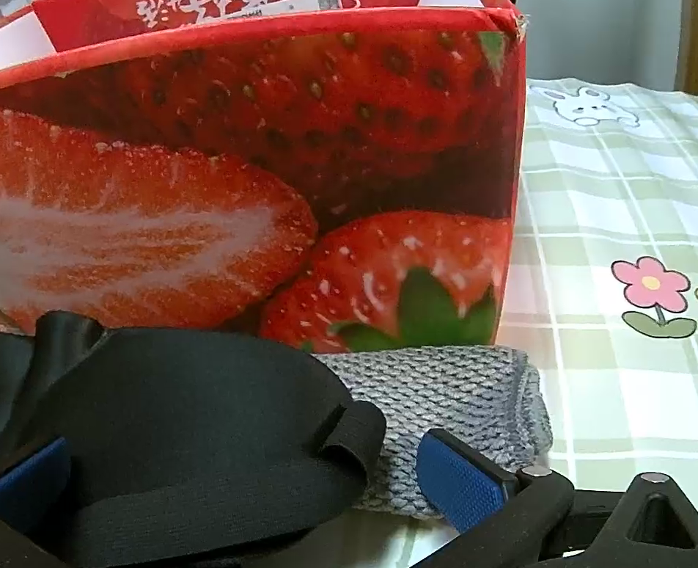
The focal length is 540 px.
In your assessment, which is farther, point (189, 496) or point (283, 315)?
point (283, 315)

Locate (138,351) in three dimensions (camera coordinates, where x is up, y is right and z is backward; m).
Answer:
(-0.021, -0.065, -0.161)

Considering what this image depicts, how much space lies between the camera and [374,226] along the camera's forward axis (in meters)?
0.162

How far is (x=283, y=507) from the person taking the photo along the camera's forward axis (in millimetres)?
112

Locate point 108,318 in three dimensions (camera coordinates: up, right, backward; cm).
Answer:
(-1.4, -9.6, -20.6)

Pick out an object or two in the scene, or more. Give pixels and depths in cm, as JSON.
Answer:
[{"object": "gray knit cloth", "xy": [460, 392], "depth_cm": 16.3}]

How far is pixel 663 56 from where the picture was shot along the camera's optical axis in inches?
30.28

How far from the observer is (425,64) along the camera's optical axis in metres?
0.127

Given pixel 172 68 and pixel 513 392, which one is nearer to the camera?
pixel 172 68

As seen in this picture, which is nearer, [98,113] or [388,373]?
[98,113]

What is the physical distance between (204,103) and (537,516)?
12.6 centimetres

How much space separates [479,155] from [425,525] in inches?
4.25

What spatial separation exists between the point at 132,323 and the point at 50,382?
44 millimetres

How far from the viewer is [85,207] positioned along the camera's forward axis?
169 mm

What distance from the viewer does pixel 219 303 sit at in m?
0.191

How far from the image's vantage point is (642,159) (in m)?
0.317

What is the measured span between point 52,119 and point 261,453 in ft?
0.387

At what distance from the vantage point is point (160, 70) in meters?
0.134
